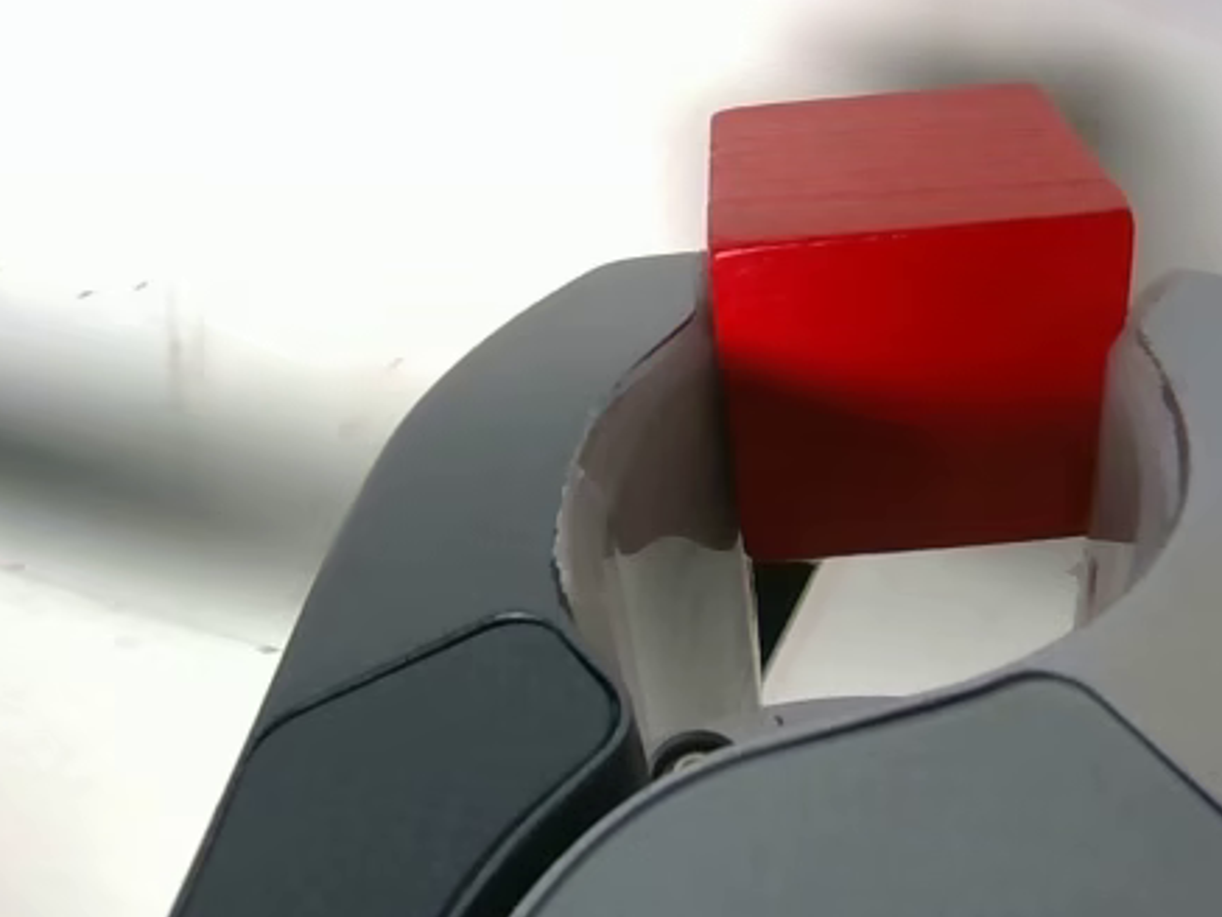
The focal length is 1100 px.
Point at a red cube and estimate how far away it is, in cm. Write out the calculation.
Pixel: (918, 317)
Edge pixels: (713, 338), (1129, 303)
Apparent span = √((1129 − 713)² + (338 − 303)²) = 417 px
Real span ≈ 3.9 cm
Distance = focal length × real span / apparent span = 1100 × 3.9 / 417 = 10.3 cm
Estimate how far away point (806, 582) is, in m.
0.297
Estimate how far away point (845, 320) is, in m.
0.103
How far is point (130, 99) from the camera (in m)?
0.237
